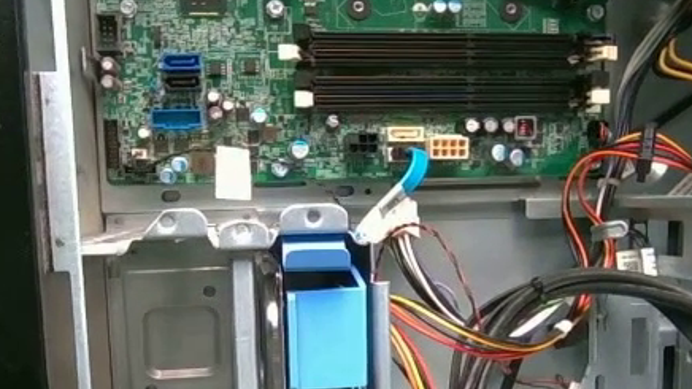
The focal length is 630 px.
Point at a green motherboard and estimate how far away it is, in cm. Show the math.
Pixel: (326, 27)
Edge pixels: (96, 32), (602, 32)
Size in the image = 602 - 96 = 506 px
Physical size ~ 24.9 cm
Distance = focal length * physical size / size in the image = 630 * 24.9 / 506 = 31.0 cm
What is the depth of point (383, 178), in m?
0.313
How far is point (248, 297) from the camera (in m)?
0.168
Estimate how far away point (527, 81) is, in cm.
31.1
